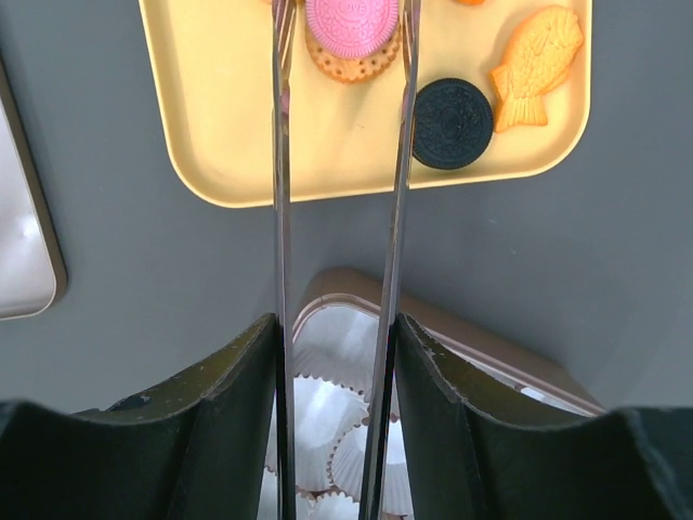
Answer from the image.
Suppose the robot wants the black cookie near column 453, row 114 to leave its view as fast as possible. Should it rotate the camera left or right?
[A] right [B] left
B
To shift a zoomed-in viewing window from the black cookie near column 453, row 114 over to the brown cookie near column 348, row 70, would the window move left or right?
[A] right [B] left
B
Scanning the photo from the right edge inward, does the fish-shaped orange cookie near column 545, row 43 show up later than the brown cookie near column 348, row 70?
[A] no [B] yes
A
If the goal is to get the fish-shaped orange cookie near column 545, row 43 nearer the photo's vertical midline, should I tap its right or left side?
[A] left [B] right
B
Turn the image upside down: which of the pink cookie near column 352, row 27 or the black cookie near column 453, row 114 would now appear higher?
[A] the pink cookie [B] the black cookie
B
